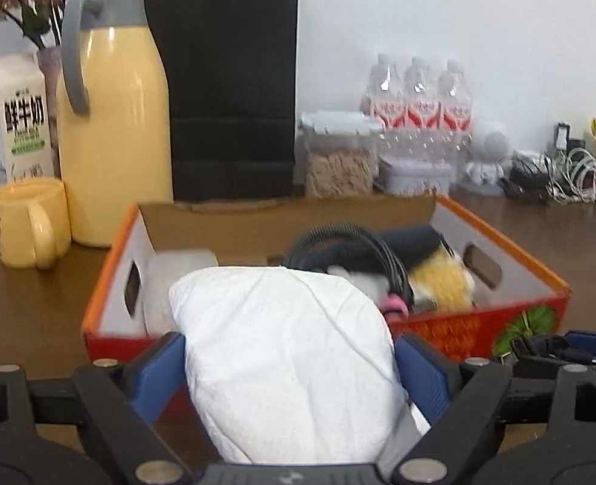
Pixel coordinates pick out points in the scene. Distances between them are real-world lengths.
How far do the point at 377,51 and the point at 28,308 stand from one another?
0.640 meters

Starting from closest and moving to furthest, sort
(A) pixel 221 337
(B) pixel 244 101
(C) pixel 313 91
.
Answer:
(A) pixel 221 337 < (B) pixel 244 101 < (C) pixel 313 91

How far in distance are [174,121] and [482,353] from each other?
50.3 cm

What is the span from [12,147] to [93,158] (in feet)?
0.519

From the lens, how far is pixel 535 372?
0.191 m

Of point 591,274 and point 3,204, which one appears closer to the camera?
point 3,204

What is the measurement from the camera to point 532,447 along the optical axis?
6.0 cm

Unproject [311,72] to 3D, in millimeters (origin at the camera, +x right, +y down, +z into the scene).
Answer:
(23, -279, 705)

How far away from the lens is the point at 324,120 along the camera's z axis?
628 mm

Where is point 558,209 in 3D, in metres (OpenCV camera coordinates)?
(0.459, -0.055, 0.698)

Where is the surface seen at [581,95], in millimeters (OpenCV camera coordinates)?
(603, -305, 783)

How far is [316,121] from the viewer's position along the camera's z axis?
0.610 metres

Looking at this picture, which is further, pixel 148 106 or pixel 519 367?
pixel 148 106

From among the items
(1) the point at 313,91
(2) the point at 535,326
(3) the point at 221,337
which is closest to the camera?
(3) the point at 221,337

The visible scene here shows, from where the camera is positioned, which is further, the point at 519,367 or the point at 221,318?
the point at 519,367

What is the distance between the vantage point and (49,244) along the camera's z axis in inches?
15.98

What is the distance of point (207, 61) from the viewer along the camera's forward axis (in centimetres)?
57.9

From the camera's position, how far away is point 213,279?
0.568 ft

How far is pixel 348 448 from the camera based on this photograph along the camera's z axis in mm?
120

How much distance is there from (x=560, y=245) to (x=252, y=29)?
519mm

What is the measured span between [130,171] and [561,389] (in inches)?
18.95

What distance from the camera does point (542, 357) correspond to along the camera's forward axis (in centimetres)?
20.2

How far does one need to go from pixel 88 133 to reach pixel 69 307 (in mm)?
192
